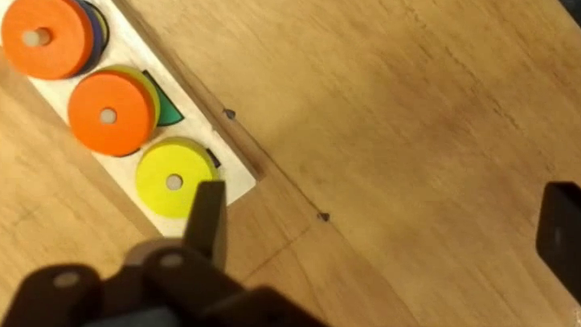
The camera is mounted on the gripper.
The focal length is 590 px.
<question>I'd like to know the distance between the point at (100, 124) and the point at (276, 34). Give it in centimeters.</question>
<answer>8.7 centimetres</answer>
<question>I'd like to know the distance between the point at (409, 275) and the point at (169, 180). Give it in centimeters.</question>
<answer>12.7 centimetres</answer>
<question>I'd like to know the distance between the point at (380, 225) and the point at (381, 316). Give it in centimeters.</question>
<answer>4.9 centimetres</answer>
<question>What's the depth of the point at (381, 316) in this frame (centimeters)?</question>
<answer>30.6 centimetres</answer>
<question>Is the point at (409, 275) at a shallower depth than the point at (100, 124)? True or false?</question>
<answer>false</answer>
